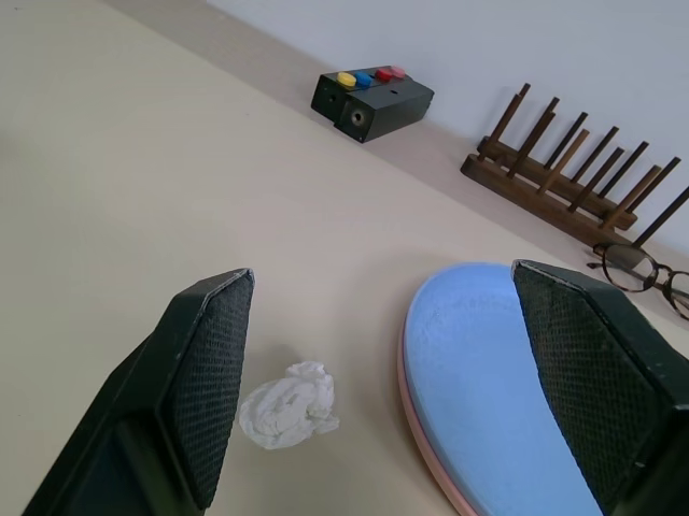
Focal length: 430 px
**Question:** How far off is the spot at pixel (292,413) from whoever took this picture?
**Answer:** Roughly 18.7 cm

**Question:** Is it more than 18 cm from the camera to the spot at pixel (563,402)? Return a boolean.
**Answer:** False

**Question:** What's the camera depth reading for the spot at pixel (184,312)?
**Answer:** Roughly 7.2 cm

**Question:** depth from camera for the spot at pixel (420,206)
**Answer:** Roughly 39.4 cm

